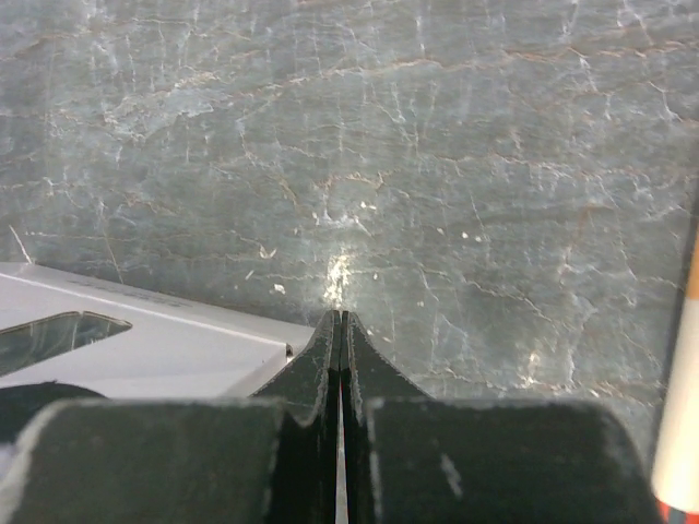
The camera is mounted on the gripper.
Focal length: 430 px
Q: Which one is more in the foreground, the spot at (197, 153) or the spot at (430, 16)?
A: spot at (430, 16)
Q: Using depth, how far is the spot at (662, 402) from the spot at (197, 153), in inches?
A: 12.0
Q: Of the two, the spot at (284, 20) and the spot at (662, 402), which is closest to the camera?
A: spot at (662, 402)
